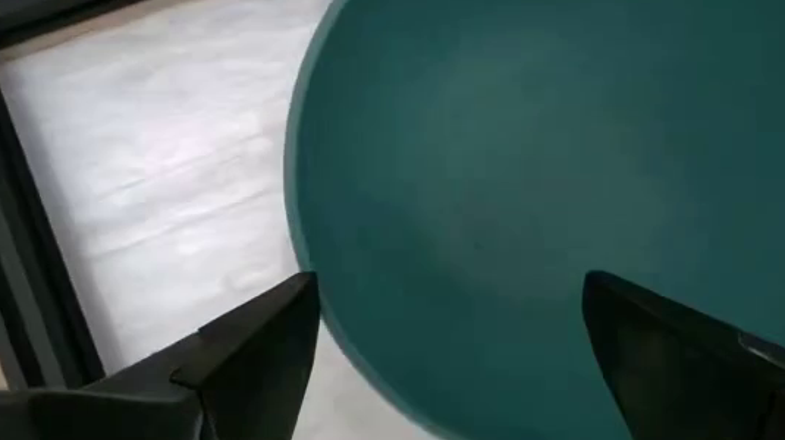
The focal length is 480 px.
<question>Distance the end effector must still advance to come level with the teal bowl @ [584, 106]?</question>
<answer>8.3 centimetres forward.</answer>
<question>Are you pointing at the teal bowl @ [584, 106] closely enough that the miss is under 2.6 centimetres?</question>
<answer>no</answer>
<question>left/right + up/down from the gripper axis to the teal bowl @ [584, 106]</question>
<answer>5.6 centimetres right, 3.2 centimetres up.</answer>
